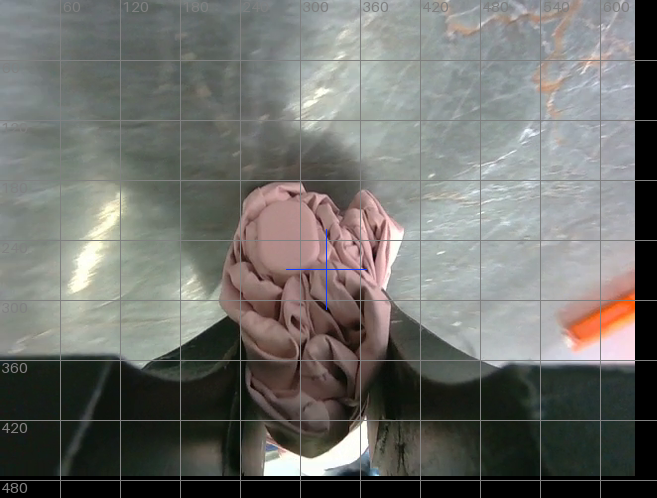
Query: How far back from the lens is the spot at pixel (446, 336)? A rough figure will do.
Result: 0.31 meters
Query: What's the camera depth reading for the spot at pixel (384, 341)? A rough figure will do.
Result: 0.09 meters
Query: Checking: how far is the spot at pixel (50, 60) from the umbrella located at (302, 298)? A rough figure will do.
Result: 0.07 meters
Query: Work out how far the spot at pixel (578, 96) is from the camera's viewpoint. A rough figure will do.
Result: 0.14 meters
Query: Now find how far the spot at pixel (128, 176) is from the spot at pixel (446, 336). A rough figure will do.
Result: 0.28 meters
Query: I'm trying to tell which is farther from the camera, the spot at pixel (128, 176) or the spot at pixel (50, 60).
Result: The spot at pixel (128, 176)
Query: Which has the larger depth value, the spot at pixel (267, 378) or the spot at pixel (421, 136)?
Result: The spot at pixel (421, 136)
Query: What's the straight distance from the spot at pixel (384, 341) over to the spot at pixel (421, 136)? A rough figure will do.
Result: 0.07 meters
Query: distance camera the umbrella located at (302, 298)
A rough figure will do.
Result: 0.09 meters
